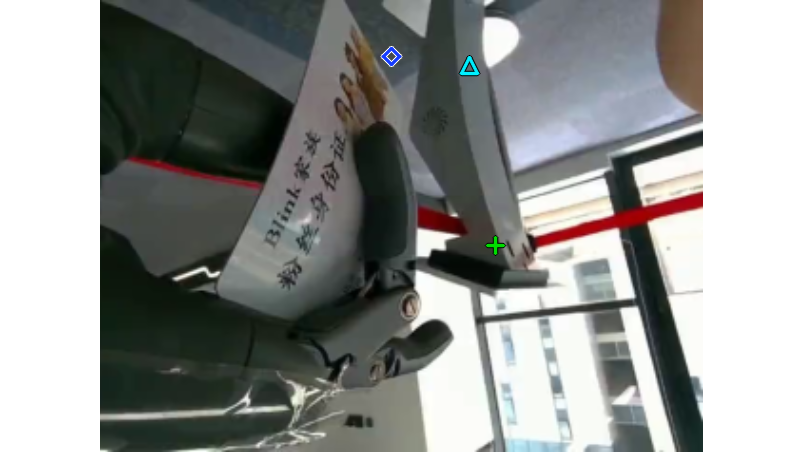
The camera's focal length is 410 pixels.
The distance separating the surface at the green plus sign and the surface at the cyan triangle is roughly 1.9 feet.
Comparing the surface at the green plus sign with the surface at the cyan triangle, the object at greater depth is the surface at the cyan triangle.
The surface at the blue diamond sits 5.6 feet from the camera.
